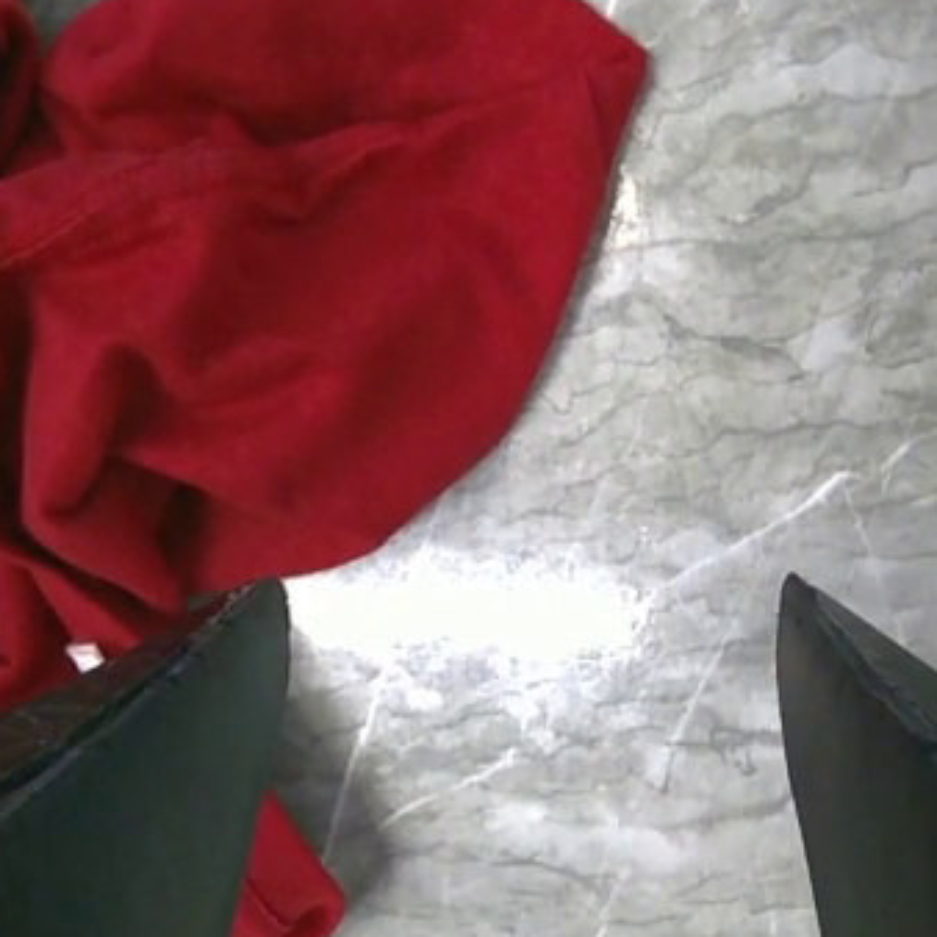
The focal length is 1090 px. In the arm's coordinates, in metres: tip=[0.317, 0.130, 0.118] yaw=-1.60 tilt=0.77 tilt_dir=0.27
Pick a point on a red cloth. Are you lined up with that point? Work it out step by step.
Red cloth: pixel (48, 353)
Spot straight below the gripper: (675, 489)
Gap right in the image ≈ -0.110 m
Gap up in the image ≈ 0.033 m
Image right, in the arm's axes = (cos(yaw), sin(yaw)) = (cos(-1.60), sin(-1.60)) = (-0.029, -1.000)
Image up, in the arm's axes = (-sin(yaw), cos(yaw)) = (1.000, -0.029)
Move = gap right * image right + gap up * image up = -0.110 * (-0.029, -1.000) + 0.033 * (1.000, -0.029) = (0.036, 0.109) m
Target = tip + move = (0.317, 0.130) + (0.036, 0.109) = (0.353, 0.239) m
Length of the move = sqrt(0.036^2 + 0.109^2) = 0.115 m
Lined up (within 0.02 m)? 0.115 >= 0.02, so no
